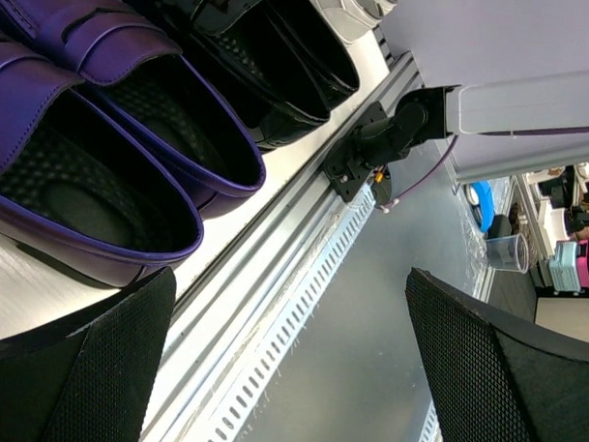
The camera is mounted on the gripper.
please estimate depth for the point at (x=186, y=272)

349 millimeters.

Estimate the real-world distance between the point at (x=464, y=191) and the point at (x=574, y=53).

327 millimeters.

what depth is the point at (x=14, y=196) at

232 millimeters.

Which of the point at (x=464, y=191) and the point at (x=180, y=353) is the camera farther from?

The point at (x=464, y=191).

